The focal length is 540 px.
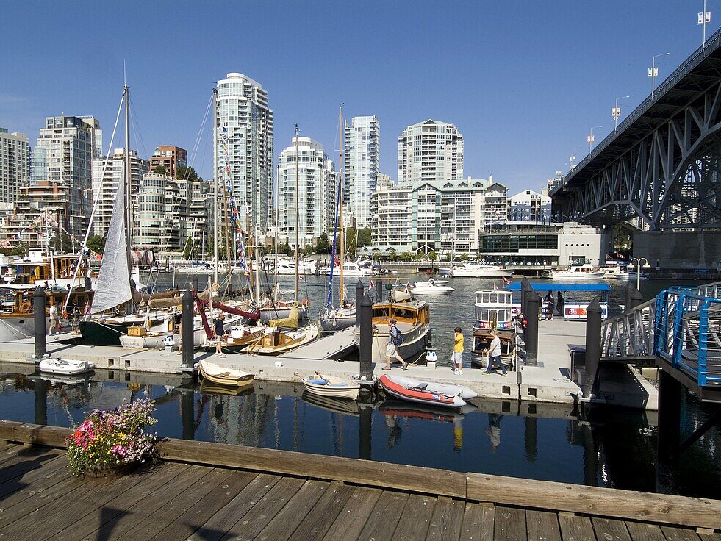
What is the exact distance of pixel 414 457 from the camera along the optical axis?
15278 mm

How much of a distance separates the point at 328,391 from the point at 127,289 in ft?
49.8

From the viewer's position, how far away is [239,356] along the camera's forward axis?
79.8 ft

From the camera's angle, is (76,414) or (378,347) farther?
(378,347)

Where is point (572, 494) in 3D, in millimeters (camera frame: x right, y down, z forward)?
(2500, 2646, 6452)

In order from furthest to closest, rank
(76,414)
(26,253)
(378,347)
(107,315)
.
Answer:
(26,253), (107,315), (378,347), (76,414)

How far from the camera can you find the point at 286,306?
142 feet

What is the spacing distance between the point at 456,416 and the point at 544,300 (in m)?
27.3

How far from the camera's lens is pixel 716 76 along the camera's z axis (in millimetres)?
66806

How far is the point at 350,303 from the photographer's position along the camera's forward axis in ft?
135

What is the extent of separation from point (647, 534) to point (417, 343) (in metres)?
23.0

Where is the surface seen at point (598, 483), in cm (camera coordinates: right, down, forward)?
(604, 540, 1387)

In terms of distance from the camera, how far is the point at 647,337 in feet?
53.4

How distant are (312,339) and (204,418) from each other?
10404 mm

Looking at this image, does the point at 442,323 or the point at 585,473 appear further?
the point at 442,323

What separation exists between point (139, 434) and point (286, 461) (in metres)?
2.20

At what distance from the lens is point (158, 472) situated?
7671mm

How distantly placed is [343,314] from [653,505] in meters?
31.1

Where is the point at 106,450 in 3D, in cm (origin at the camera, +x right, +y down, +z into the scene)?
(-353, 250, 738)

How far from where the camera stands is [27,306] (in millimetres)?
32412

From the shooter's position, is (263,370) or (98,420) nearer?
(98,420)

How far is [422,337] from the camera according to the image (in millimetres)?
30147

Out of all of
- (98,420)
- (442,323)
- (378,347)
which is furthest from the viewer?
(442,323)
